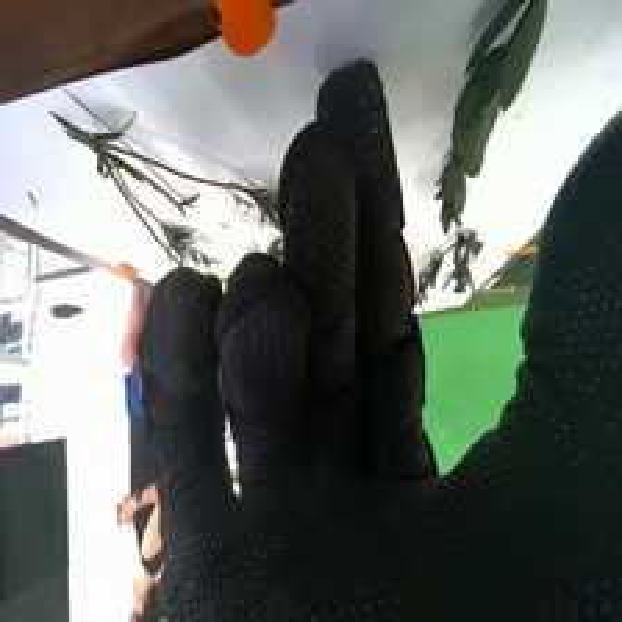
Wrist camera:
Between the point at (x=326, y=51) and the point at (x=68, y=559), the nearer to the camera turns out to be the point at (x=326, y=51).
Between the point at (x=351, y=34) and the point at (x=79, y=551), the nearer to the camera turns out to be the point at (x=351, y=34).
Between the point at (x=487, y=270) and the point at (x=223, y=215), the nearer to the camera turns out to be the point at (x=223, y=215).
The estimated depth of the point at (x=26, y=506) from the camera is 60.1 cm.
